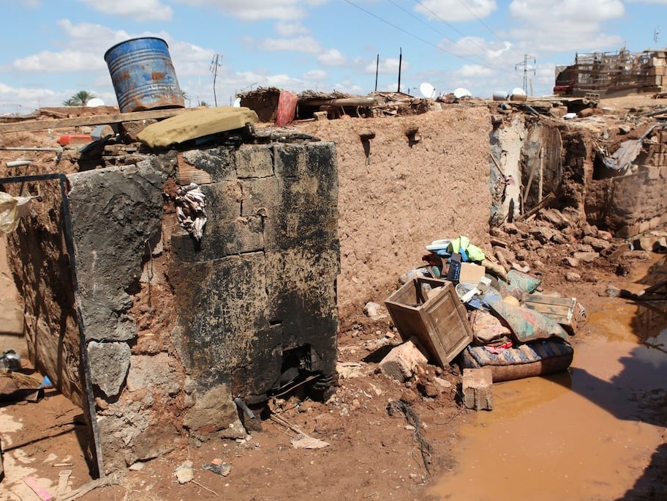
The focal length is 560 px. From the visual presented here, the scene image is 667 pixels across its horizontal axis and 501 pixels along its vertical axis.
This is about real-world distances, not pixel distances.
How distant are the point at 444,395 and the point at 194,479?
8.35ft

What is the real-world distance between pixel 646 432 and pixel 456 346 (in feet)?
6.19

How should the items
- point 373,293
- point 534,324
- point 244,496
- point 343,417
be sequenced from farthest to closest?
point 373,293 > point 534,324 > point 343,417 > point 244,496

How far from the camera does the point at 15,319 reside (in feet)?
21.2

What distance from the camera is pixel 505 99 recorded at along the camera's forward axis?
41.0 ft

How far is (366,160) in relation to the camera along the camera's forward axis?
264 inches

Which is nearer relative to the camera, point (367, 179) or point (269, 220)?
point (269, 220)

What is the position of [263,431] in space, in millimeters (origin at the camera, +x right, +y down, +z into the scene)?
(-585, 1520, 4718)

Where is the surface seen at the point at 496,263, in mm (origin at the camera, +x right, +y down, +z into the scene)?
(2527, 198, 8634)

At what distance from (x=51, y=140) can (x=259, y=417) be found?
4389 millimetres

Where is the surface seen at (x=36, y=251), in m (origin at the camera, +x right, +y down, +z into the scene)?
(-2.69, 0.01, 5.13)

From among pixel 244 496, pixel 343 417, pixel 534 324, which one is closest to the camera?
pixel 244 496

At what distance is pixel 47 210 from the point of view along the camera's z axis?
182 inches

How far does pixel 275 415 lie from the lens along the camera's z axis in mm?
4897

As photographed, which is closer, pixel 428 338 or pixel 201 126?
pixel 201 126

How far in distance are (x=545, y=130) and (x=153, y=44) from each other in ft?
26.8

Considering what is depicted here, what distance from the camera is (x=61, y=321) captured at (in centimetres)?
510

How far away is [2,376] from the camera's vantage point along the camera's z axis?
6.20m

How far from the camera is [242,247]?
14.4 feet

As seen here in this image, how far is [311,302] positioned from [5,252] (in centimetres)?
379

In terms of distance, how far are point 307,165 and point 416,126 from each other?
9.94 feet

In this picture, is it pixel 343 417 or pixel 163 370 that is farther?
pixel 343 417

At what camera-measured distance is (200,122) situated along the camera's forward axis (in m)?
4.15
